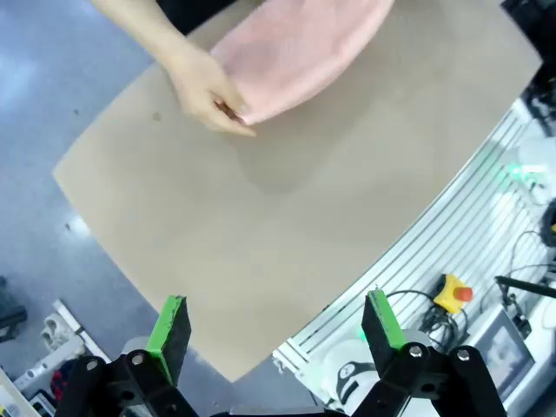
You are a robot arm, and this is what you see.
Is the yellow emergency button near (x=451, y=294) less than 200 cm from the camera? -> Yes.
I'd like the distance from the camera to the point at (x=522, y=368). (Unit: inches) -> Roughly 26.9 in.
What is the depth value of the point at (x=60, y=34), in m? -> The camera is 1.411 m from the point at (x=60, y=34).
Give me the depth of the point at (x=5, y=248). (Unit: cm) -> I'd estimate 142.8 cm.
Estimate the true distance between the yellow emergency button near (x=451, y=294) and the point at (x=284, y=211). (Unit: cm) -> About 47.7 cm apart.
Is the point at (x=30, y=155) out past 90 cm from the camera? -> Yes.
